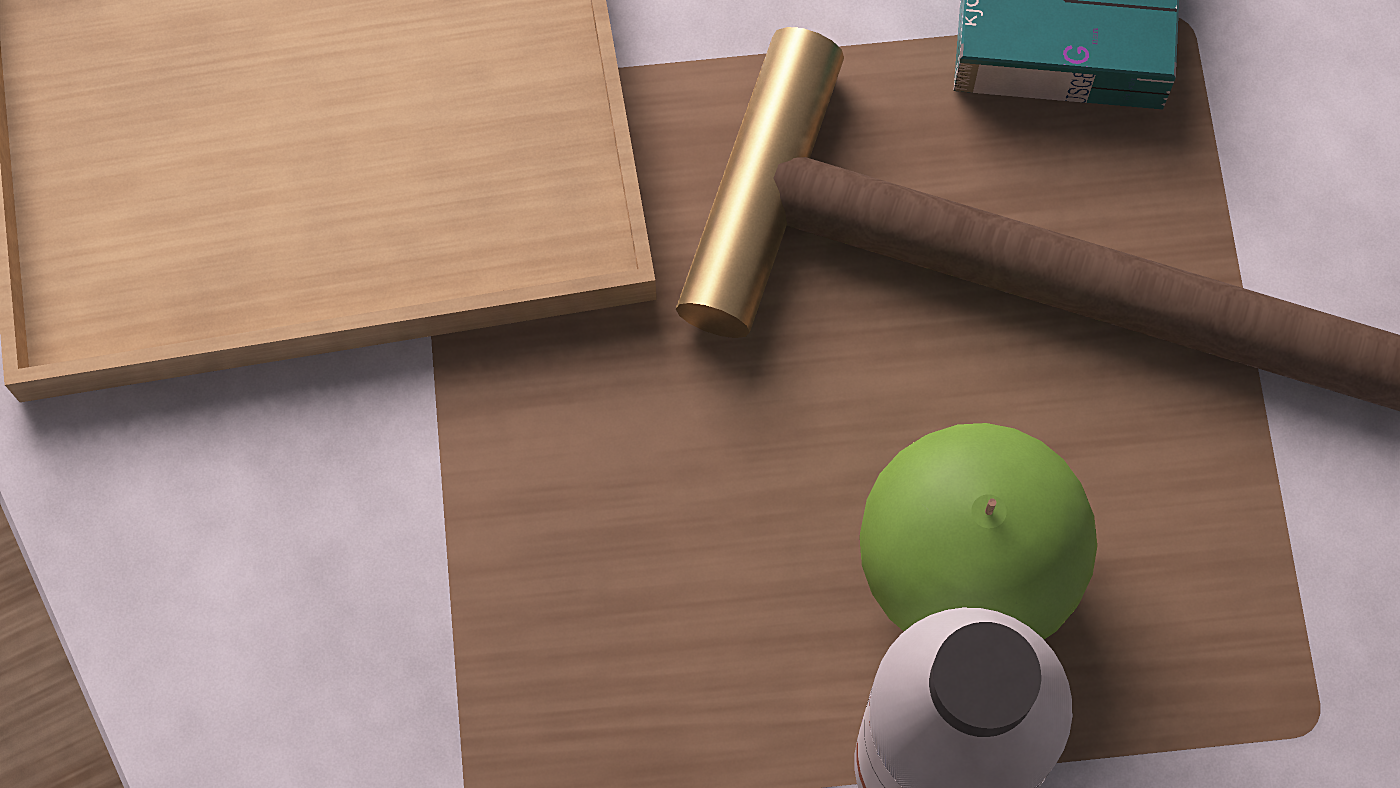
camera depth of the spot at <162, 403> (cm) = 85.7
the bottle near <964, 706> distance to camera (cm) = 67.8
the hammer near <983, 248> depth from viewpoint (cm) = 84.6
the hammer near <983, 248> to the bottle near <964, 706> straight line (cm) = 21.8
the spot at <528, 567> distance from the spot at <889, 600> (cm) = 12.9
